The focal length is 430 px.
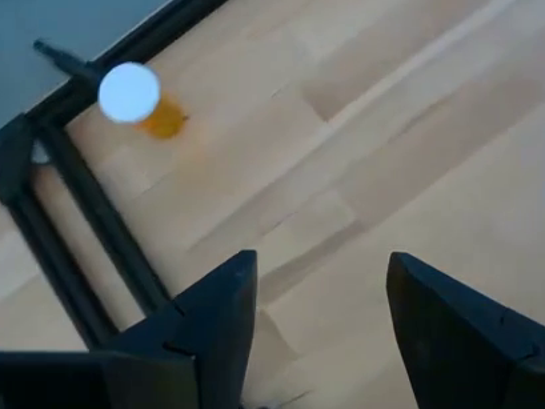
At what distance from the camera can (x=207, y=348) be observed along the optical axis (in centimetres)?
6.4

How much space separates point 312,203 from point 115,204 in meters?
0.171

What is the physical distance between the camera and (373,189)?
0.351 meters

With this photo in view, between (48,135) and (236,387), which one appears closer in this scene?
(236,387)

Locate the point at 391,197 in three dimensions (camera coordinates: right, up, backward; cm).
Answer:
(9.7, 0.6, -34.9)

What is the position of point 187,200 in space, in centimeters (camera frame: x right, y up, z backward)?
(-7.3, 0.4, -37.1)

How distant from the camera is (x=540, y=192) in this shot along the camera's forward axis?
0.333 m

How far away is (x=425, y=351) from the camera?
0.082m

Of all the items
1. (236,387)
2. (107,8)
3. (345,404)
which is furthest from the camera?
(107,8)

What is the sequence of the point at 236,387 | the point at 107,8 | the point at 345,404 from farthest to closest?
the point at 107,8
the point at 345,404
the point at 236,387

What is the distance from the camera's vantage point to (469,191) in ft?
1.117

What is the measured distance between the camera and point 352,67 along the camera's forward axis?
371 mm

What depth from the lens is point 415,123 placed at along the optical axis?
35.6 cm

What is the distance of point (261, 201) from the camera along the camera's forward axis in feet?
1.190

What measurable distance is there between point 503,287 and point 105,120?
0.363m

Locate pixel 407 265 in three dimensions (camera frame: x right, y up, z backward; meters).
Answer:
(0.030, -0.013, -0.094)

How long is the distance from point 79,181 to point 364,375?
0.281 meters

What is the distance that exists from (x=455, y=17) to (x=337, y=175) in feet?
0.561

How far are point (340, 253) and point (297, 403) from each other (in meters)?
0.119

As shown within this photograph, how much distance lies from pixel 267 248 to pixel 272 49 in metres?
0.176

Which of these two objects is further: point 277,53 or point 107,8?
point 107,8

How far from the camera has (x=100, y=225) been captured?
14.20 inches

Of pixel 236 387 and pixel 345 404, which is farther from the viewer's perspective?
pixel 345 404
